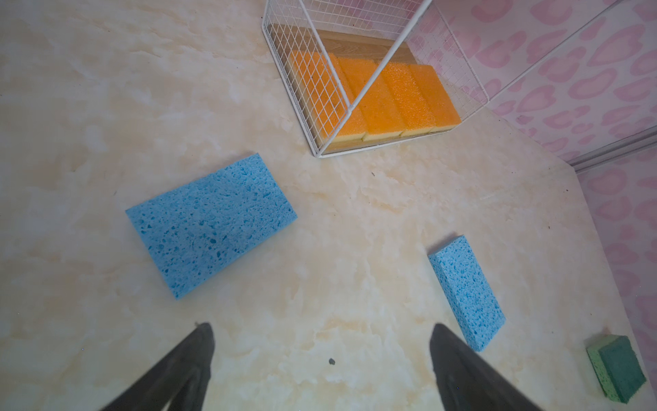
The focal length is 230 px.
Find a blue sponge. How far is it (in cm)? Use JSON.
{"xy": [206, 221], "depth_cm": 19.7}
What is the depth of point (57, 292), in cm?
15.8
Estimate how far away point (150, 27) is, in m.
0.252
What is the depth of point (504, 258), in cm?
38.3
